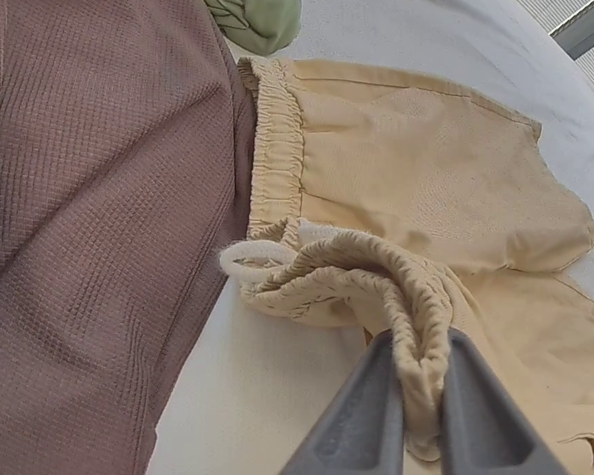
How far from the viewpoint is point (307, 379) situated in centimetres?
20.7

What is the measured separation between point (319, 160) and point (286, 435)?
0.505 ft

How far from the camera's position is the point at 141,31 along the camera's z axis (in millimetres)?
176

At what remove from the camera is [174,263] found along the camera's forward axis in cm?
18.2

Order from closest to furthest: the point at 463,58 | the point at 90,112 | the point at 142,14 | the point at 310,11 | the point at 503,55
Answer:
the point at 90,112 → the point at 142,14 → the point at 310,11 → the point at 463,58 → the point at 503,55

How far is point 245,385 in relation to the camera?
192 mm

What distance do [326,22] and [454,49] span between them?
0.236 metres

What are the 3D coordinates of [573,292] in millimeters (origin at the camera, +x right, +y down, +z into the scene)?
(312, 83, 340)

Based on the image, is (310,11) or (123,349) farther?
(310,11)

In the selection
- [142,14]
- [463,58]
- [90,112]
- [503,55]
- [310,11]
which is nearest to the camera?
[90,112]

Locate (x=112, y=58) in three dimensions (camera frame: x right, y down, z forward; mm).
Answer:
(-98, -82, 164)

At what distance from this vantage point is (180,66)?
0.610ft

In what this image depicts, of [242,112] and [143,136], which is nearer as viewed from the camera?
[143,136]

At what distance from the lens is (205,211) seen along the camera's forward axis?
0.196 m

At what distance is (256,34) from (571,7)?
57.53 inches

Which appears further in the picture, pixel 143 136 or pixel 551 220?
pixel 551 220

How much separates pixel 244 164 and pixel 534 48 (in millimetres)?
910

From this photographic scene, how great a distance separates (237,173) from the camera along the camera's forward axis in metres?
0.214

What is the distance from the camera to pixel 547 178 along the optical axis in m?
0.401

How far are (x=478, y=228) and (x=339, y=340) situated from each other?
0.145 meters

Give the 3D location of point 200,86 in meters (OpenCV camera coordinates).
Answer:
(-0.056, -0.079, 0.189)

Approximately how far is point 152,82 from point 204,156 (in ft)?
0.156

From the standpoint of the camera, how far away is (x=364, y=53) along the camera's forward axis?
322 mm
